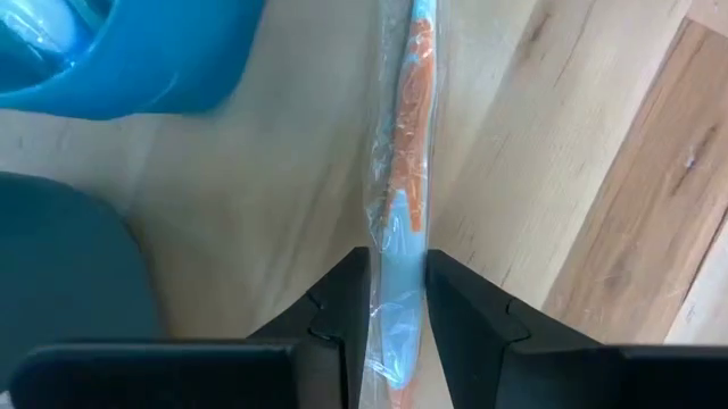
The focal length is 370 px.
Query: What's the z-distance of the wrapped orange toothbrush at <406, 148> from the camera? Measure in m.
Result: 0.106
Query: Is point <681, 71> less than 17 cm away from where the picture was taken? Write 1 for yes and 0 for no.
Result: 1
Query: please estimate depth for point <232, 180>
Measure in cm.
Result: 10.9
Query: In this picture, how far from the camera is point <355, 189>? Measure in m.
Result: 0.111
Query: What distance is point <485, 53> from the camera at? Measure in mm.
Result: 109
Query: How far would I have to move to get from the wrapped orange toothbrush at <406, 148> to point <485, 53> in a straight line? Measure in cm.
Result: 3.7
